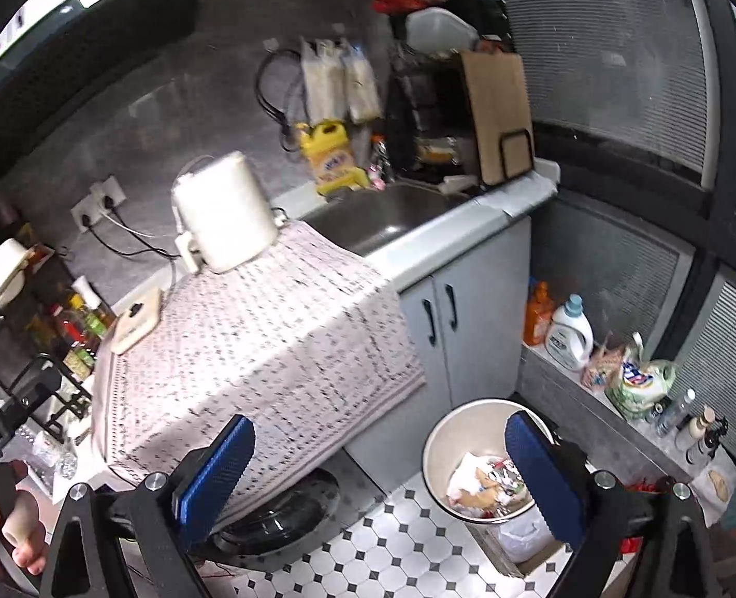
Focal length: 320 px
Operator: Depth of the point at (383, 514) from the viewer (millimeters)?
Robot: 1013
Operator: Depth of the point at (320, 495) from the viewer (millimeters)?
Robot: 750
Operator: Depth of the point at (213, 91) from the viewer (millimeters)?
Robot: 684
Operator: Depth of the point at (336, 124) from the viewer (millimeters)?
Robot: 861
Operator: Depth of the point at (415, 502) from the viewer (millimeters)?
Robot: 1017
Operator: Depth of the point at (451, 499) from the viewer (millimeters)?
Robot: 611
